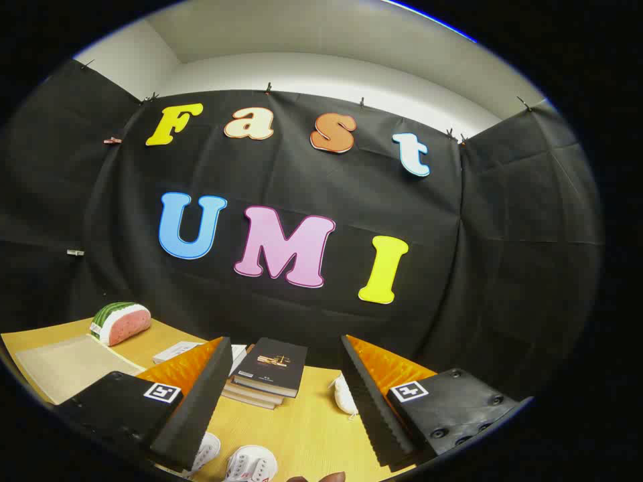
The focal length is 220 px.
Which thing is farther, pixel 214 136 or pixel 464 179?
pixel 464 179

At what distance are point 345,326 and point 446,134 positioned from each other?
1297 mm

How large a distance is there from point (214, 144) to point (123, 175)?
0.542m

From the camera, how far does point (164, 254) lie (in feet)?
2.479

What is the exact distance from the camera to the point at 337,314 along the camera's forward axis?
82.6 centimetres

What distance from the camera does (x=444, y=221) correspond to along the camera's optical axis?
3.009 ft

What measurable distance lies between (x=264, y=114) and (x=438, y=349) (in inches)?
59.45

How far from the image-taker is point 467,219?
0.919 m

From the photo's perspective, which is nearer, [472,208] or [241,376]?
[241,376]

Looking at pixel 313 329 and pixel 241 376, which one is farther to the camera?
pixel 313 329

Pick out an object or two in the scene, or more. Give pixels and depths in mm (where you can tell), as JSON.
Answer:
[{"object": "wooden table", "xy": [304, 428]}, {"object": "watermelon slice", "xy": [121, 323], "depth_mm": 422}, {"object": "beige mat", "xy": [66, 364]}]

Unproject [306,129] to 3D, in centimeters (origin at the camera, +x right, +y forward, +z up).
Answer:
(-5.0, 86.7, 57.4)

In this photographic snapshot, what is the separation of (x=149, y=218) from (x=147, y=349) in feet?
2.107

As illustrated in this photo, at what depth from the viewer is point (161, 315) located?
2.371 ft

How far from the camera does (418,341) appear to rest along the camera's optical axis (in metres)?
0.866

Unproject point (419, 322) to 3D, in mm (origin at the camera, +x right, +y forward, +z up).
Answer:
(462, 872, -414)

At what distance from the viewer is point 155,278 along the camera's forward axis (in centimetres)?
73.5

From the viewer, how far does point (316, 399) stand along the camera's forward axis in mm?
466
